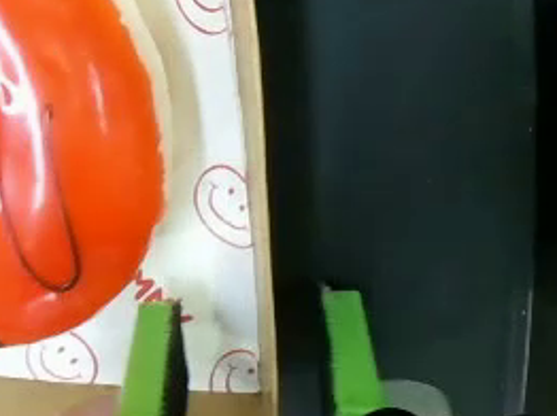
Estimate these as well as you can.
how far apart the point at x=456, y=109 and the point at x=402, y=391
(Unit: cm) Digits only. 5.8
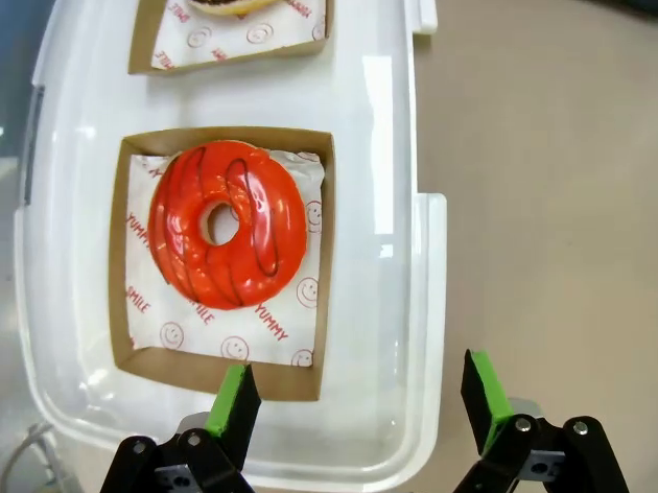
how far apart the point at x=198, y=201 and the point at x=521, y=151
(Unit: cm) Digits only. 19.6
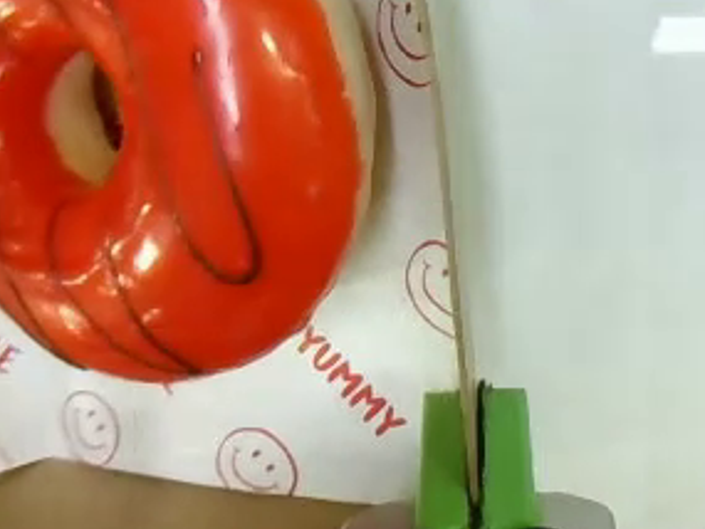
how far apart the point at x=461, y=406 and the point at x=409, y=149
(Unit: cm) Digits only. 4.7
